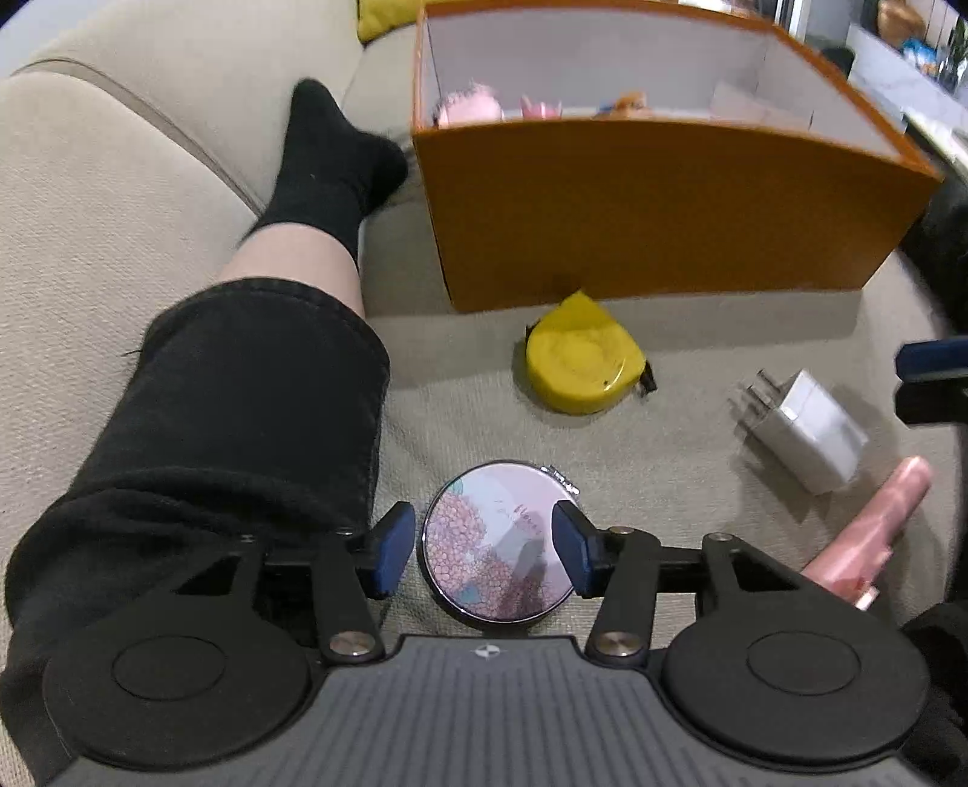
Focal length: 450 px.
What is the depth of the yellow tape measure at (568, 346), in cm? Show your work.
Actual span ≈ 5.4 cm
Endpoints: (544, 315), (613, 404)
Span in pixels = sqrt((613 - 544)^2 + (404 - 315)^2) = 113 px
Depth = focal length * actual span / span in pixels = 450 * 5.4 / 113 = 21.5 cm
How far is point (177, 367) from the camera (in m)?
0.142
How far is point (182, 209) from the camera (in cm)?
22.1
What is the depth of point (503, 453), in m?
0.213
